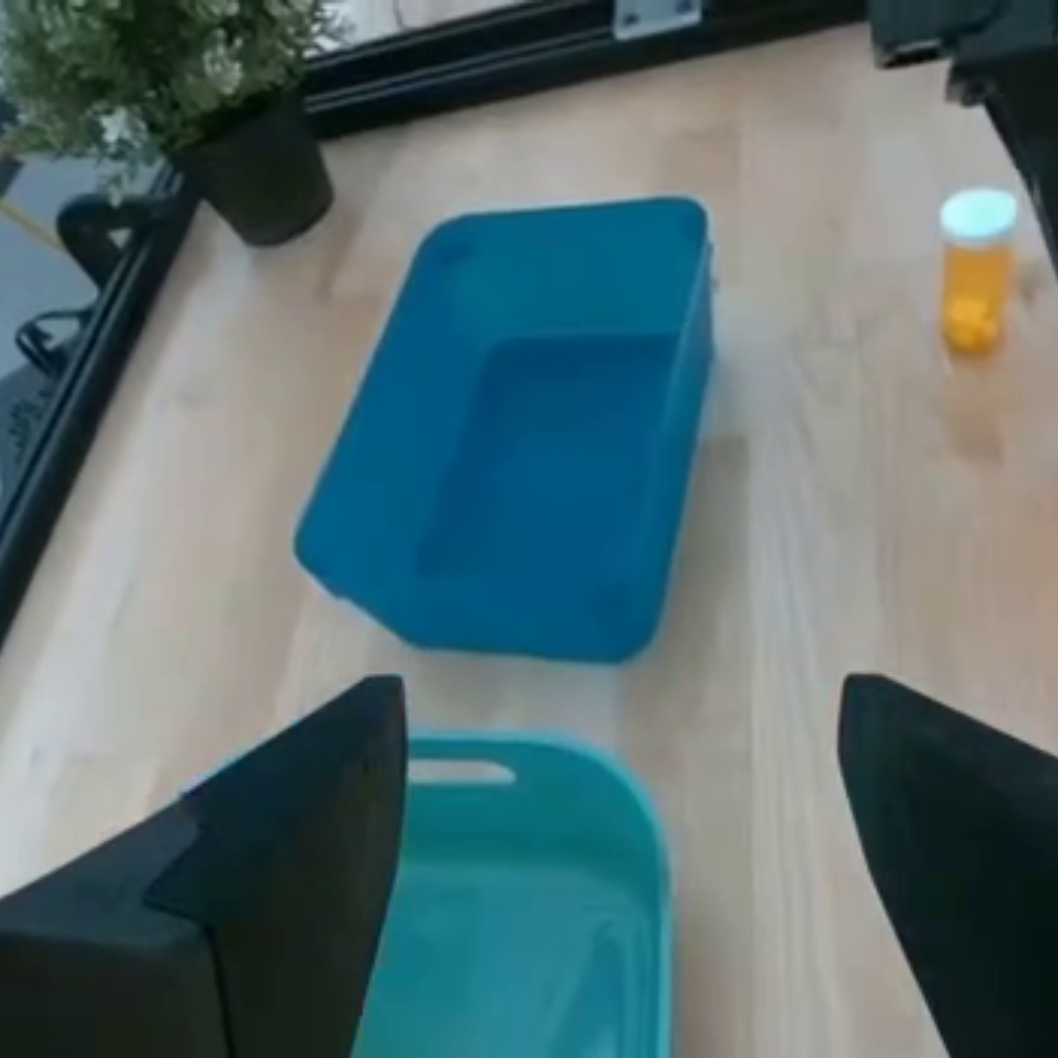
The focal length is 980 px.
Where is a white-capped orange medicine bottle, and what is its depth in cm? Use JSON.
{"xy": [977, 213], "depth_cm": 34.6}
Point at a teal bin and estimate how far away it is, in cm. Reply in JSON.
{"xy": [521, 980], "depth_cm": 30.4}
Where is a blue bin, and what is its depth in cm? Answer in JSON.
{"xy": [488, 530], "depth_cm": 41.0}
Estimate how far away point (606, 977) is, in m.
0.298
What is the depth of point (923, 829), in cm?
8.8
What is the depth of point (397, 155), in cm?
59.1
